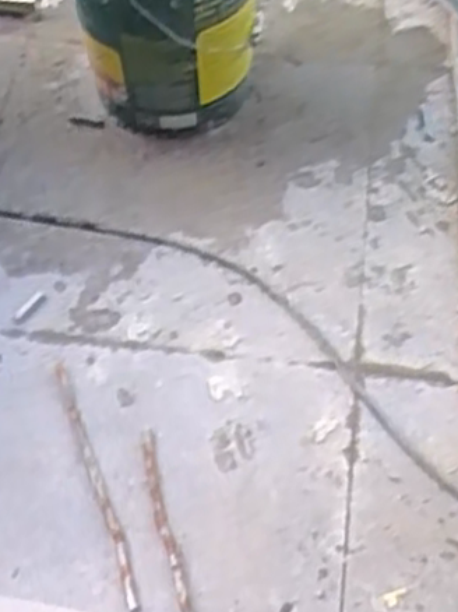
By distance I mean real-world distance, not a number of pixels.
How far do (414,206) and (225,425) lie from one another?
427 millimetres

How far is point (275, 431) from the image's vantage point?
4.028 feet

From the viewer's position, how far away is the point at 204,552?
3.730 ft

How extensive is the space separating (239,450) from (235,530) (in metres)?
0.10

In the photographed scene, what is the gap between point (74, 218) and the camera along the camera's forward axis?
4.571 feet

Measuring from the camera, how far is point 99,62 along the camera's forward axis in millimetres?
1378

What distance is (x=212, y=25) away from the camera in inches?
51.18

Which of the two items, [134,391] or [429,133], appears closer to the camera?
[134,391]

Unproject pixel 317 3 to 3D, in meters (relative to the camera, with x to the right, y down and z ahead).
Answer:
(0.143, -0.488, 1.598)

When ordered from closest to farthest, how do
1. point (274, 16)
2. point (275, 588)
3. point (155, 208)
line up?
point (275, 588) < point (155, 208) < point (274, 16)

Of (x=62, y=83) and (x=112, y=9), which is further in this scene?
(x=62, y=83)

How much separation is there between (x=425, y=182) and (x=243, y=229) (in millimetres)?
270

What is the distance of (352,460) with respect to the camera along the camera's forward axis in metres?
1.20

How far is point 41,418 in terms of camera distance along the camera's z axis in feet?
4.08

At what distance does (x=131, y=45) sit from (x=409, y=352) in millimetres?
539

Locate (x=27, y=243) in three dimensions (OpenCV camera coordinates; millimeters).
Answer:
(-282, -87, 1386)

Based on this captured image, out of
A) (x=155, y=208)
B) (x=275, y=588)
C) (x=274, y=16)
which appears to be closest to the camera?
(x=275, y=588)

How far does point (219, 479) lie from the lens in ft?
3.92

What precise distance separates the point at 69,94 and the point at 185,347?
1.571ft

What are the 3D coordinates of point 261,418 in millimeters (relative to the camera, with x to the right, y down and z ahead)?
(41, 140, 1236)

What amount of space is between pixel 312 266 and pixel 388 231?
12.5 centimetres

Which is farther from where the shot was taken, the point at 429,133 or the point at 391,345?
the point at 429,133

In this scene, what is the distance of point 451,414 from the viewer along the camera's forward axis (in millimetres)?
1221
